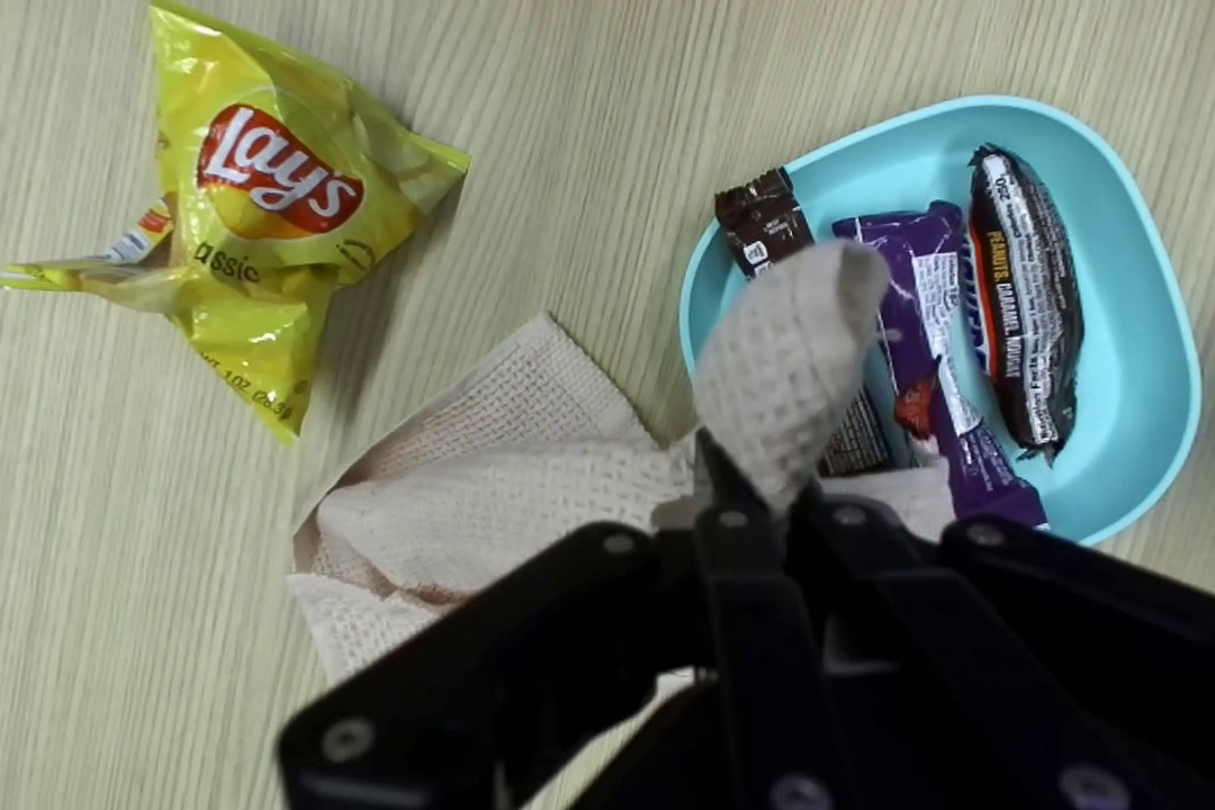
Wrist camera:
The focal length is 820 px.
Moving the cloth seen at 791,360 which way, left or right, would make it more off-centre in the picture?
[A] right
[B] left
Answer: A
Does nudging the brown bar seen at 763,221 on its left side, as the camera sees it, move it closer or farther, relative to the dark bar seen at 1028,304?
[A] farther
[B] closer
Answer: B
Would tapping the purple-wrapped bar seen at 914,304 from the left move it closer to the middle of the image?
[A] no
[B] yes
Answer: A
